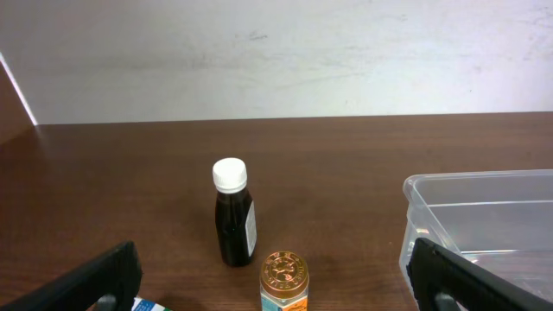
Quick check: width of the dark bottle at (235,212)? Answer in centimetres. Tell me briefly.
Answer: Probably around 3.6 centimeters.
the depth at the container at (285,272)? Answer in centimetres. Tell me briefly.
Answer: Estimated at 22.6 centimeters.
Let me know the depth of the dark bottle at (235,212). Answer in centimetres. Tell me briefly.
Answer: 25.8 centimeters from the camera.
